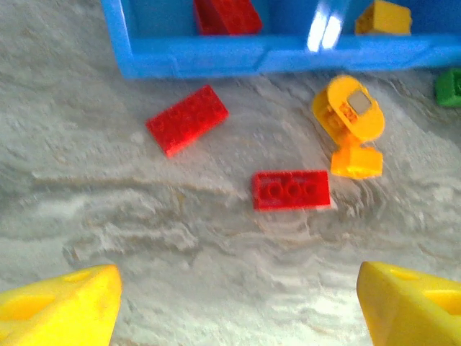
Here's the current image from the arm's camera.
- fingertip distance (the small red plastic brick at (192,117)): 165 millimeters
- distance from fingertips to the red lego at (233,17): 206 millimeters
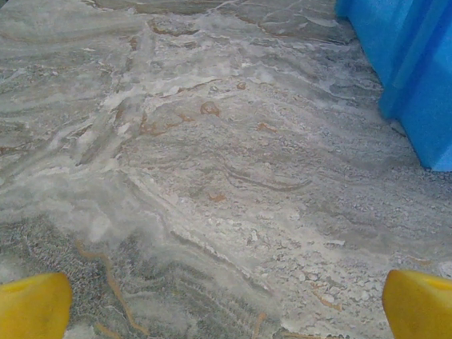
- fingertip distance (the blue bin at (412,24)): 170 millimeters
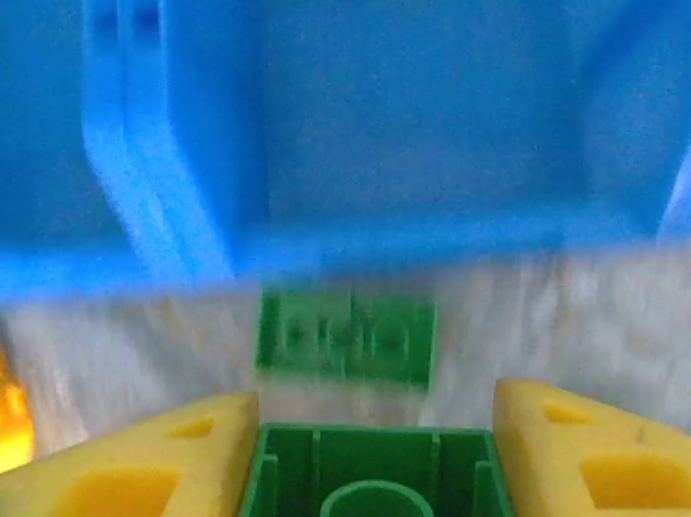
- fingertip distance (the green lego at (351,507)): 13 millimeters
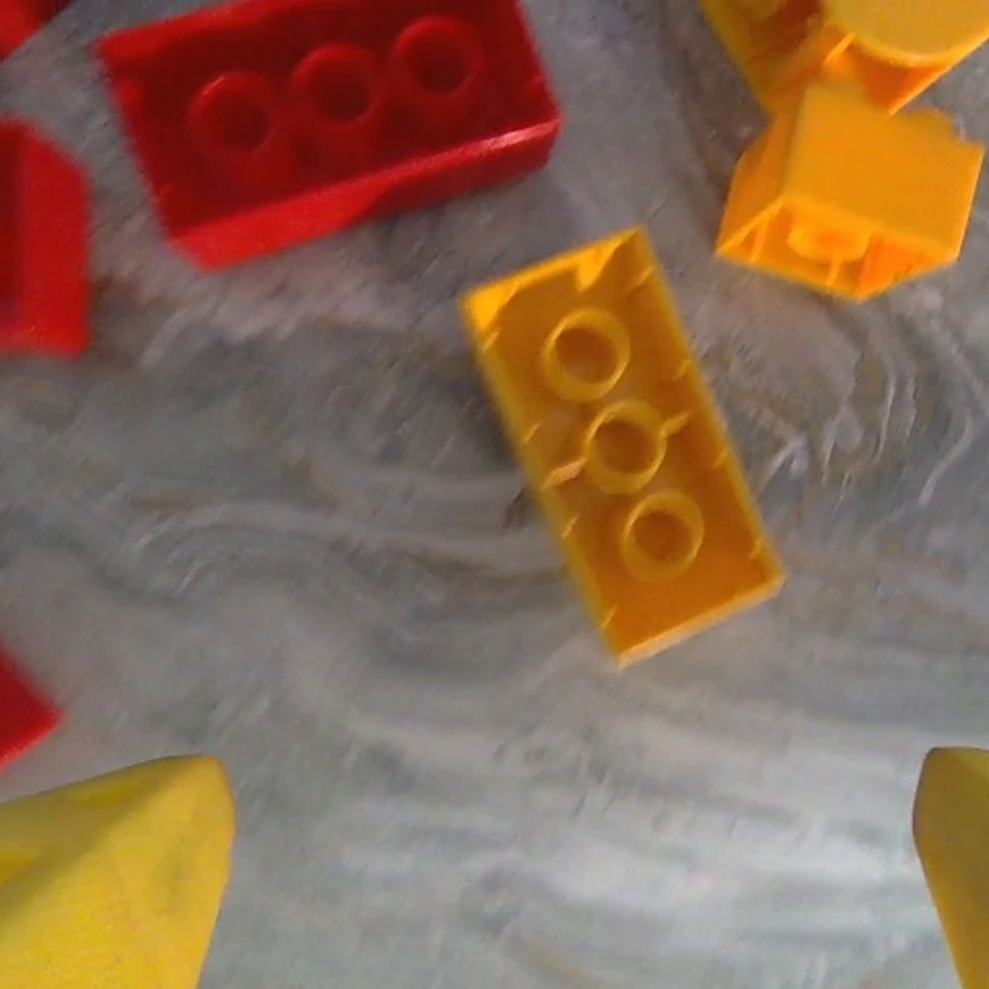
- fingertip distance (the small red plastic brick at (289,122)): 107 millimeters
